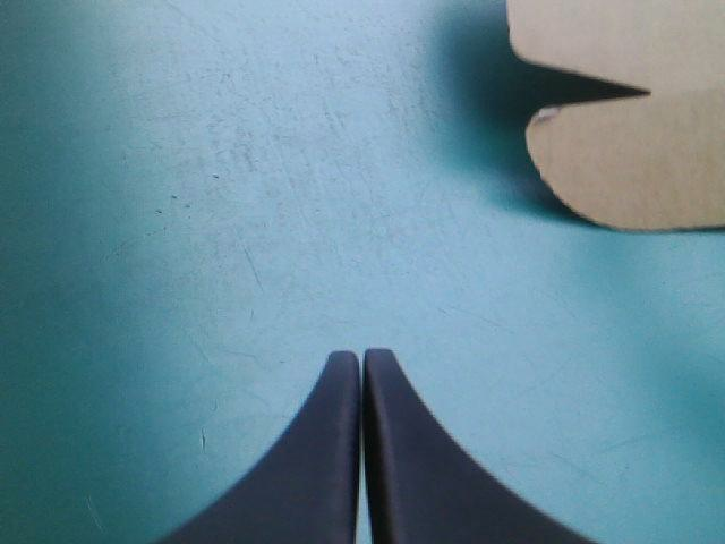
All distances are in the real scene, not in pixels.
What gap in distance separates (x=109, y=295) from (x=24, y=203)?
7.9cm

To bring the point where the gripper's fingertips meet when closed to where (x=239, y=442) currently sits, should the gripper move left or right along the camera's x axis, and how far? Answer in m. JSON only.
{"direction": "left", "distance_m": 0.061}

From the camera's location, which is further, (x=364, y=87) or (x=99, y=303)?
(x=364, y=87)

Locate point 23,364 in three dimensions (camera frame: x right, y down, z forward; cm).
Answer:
(-16.7, 6.0, 28.3)

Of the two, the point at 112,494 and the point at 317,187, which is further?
the point at 317,187

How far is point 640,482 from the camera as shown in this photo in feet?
1.024

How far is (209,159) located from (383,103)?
0.461 feet

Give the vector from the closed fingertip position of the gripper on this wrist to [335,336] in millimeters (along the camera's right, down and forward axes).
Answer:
(-14, 22, 202)

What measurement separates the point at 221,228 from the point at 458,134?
0.194 m

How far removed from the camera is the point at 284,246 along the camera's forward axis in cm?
34.6

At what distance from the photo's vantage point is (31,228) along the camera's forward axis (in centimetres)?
32.1

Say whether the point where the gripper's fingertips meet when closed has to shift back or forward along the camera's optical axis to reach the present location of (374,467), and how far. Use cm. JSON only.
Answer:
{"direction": "back", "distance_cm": 2.8}

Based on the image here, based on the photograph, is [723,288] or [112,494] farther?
[723,288]

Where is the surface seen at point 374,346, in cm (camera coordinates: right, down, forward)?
(0.9, 5.9, 32.3)

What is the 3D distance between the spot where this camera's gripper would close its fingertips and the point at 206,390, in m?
0.196

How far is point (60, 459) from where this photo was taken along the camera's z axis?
0.869ft

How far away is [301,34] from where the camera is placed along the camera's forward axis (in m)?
0.450

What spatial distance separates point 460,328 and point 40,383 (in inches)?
8.96

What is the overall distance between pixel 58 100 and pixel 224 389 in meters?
0.226

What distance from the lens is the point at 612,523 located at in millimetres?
298

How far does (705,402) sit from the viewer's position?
0.346 m

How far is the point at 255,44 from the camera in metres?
0.434

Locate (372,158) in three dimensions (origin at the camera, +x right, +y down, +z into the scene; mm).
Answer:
(10, -61, 397)

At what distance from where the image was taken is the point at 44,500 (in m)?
0.255

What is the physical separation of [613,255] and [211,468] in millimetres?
293
